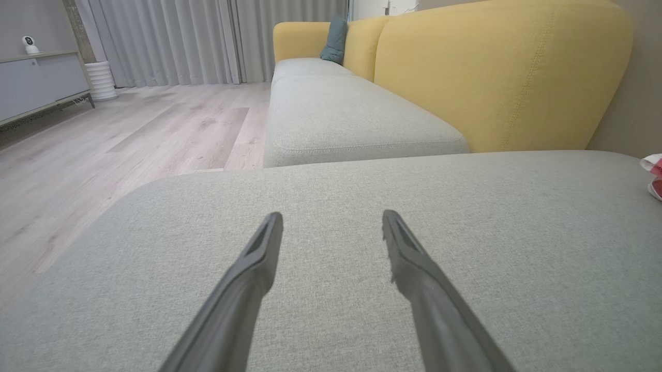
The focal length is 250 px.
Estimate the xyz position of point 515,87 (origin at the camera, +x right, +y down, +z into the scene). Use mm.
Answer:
(444, -264, 590)

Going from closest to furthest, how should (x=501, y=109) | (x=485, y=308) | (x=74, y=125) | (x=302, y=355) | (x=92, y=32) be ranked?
(x=302, y=355) < (x=485, y=308) < (x=501, y=109) < (x=74, y=125) < (x=92, y=32)

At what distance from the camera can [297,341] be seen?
0.619 ft

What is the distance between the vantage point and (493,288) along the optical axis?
22.2cm

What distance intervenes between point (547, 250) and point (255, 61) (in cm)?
378.3

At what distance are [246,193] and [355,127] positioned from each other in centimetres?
40.0

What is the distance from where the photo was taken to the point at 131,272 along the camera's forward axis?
0.244 meters

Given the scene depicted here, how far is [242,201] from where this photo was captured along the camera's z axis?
344 millimetres

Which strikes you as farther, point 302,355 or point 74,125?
point 74,125

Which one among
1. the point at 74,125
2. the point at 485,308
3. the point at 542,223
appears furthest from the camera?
the point at 74,125

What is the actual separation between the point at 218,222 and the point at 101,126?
2260 millimetres

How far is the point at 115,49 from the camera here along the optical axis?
295.8cm

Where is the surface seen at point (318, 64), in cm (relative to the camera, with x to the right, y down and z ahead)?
(-9.2, -102.6, 193.9)

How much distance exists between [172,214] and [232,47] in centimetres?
353.6

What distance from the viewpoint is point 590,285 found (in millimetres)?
222

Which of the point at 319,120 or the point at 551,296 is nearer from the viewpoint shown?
the point at 551,296

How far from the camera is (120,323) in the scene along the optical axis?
200mm

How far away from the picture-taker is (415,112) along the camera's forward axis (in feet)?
2.607

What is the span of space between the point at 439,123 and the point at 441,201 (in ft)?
1.623

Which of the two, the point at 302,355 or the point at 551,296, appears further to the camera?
the point at 551,296

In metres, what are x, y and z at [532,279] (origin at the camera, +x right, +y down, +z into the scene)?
(0.188, 0.077, 0.228)

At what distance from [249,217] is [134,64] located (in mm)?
4025

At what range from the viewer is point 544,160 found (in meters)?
0.457
